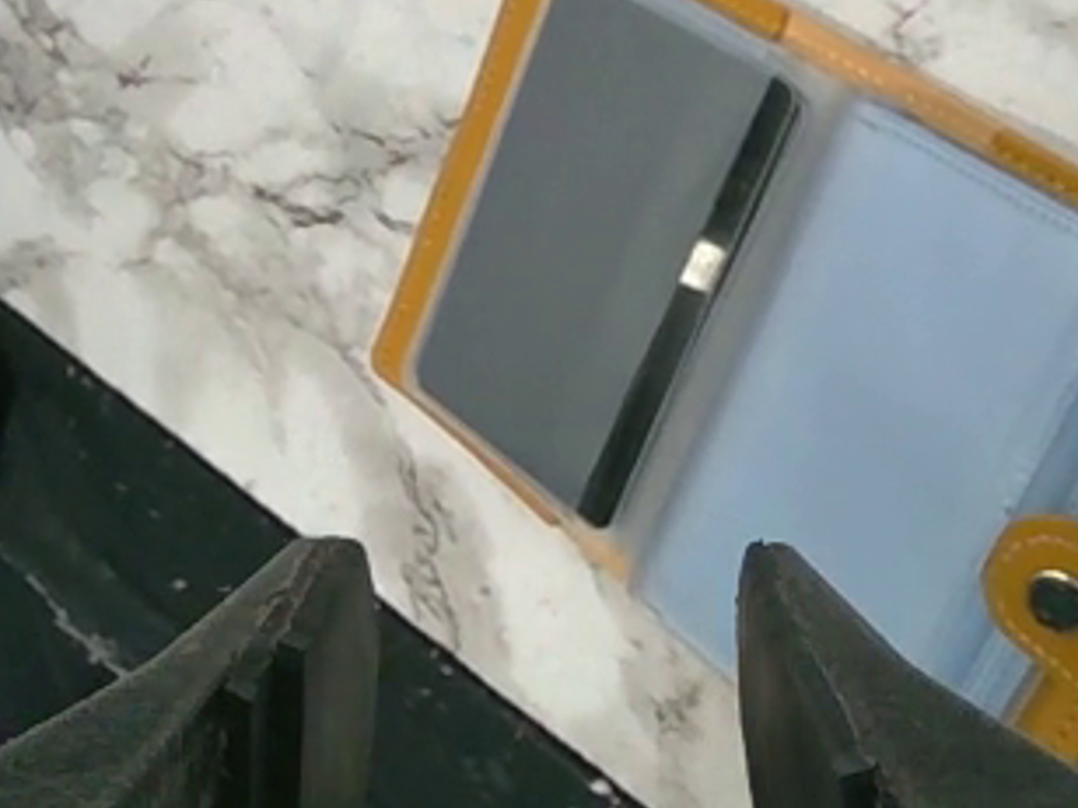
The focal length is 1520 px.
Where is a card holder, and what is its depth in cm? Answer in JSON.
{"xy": [950, 376], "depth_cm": 21.9}
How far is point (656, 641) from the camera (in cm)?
27.7
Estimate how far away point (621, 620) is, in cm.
28.3
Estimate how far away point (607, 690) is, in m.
0.28
